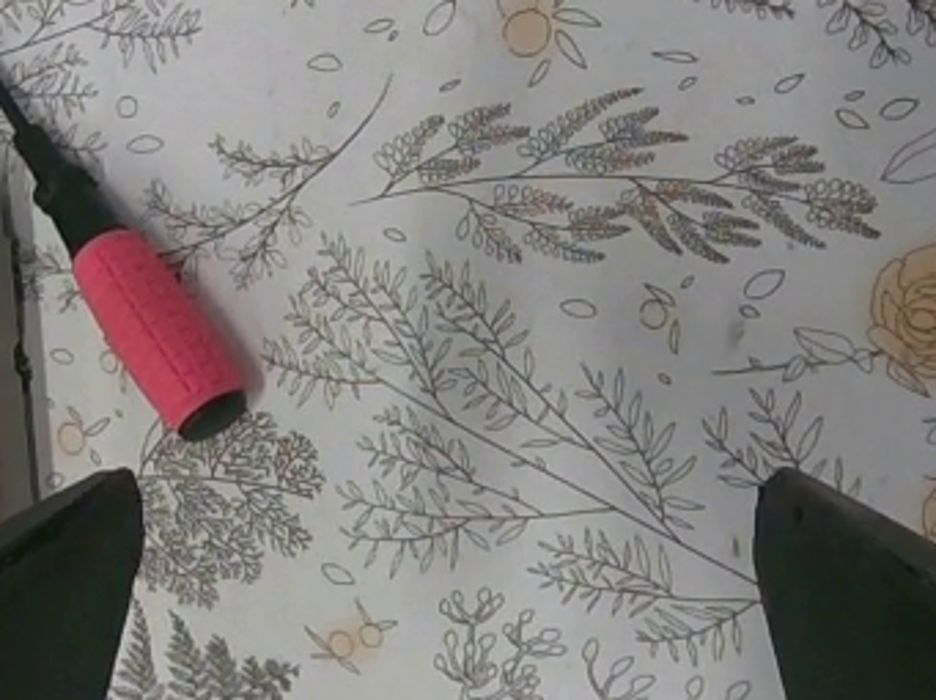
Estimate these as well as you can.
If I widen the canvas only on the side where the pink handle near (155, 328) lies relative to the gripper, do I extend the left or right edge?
Left
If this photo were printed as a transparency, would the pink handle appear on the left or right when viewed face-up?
Left
